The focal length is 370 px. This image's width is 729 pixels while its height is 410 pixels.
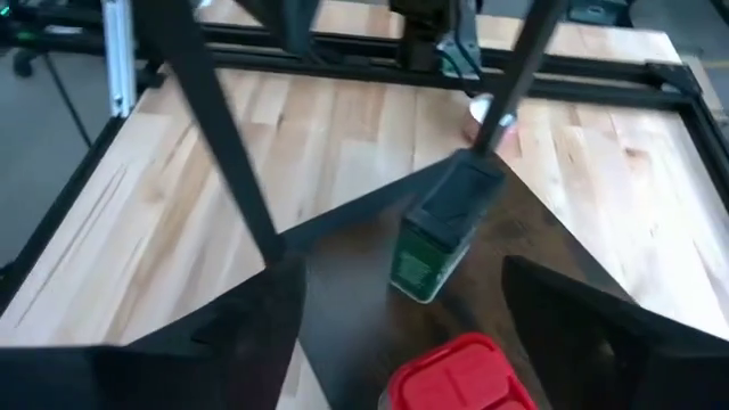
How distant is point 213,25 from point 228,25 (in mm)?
21

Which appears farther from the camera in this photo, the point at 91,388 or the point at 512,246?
the point at 512,246

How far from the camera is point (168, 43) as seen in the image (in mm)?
115

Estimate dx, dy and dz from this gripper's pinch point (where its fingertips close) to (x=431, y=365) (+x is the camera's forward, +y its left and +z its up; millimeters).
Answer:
(31, -12, -41)

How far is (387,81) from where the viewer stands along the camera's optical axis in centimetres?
50.9

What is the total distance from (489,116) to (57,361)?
27.4 cm

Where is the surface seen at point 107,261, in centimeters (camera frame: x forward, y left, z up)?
(35.8, 25.8, -5.3)

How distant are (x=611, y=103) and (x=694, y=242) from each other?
0.693ft

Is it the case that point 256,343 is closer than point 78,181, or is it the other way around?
point 256,343

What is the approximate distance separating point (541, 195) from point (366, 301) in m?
0.281

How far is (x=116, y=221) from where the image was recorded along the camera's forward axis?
382 millimetres

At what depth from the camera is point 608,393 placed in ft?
0.216

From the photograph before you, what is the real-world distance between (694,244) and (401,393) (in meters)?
0.425

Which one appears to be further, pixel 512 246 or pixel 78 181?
pixel 78 181

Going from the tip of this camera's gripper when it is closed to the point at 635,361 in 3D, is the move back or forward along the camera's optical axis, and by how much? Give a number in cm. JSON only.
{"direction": "back", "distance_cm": 4.9}

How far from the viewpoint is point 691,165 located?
0.453 m

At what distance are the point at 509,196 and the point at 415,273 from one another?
0.391ft

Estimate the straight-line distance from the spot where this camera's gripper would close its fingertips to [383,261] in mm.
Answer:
142

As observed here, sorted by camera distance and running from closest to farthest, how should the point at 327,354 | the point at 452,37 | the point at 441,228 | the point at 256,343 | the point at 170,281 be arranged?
the point at 256,343 → the point at 441,228 → the point at 327,354 → the point at 170,281 → the point at 452,37

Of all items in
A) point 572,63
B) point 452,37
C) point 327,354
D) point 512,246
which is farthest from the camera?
point 572,63

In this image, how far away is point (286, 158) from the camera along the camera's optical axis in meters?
0.434

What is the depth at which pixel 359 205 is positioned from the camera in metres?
0.273

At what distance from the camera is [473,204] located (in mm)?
178

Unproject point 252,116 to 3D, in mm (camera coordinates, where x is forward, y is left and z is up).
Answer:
(468, 152, 115)

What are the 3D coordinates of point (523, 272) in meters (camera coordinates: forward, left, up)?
(0.093, -0.038, -0.017)

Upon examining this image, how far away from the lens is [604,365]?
67 millimetres

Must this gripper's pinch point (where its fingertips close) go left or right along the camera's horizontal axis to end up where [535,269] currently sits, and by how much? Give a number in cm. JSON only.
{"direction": "right", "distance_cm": 3.1}
